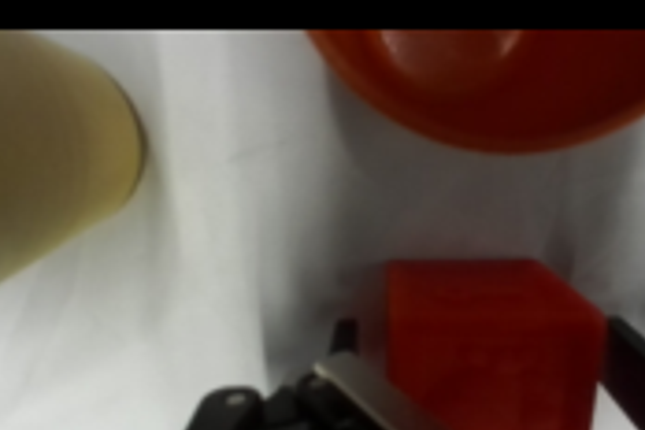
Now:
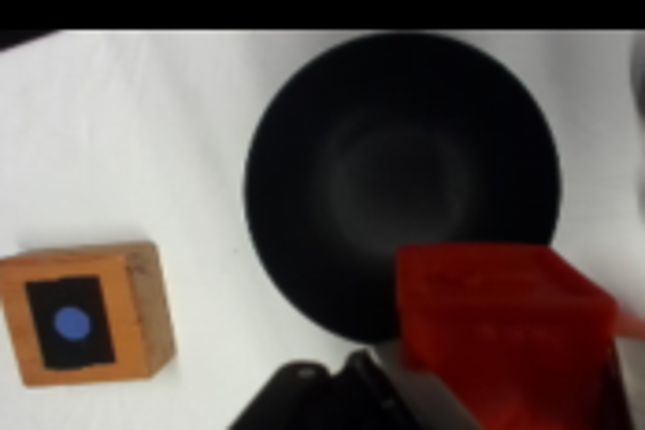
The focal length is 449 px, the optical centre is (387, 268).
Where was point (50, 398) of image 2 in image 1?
out of view
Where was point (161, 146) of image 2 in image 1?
out of view
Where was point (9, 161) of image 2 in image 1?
out of view
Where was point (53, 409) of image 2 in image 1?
out of view
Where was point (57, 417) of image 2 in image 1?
out of view
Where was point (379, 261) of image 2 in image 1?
out of view
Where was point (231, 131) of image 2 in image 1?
out of view
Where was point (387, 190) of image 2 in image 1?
out of view
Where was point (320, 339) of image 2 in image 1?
out of view
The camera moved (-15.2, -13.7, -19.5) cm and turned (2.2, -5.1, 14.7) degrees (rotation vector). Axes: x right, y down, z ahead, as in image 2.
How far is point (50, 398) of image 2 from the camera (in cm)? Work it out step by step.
Match in image 1: out of view, so can't triangulate
Depth by eye ≈ 34.3 cm
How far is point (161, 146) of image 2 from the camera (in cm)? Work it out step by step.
Match in image 1: out of view, so can't triangulate
Depth by eye ≈ 30.2 cm
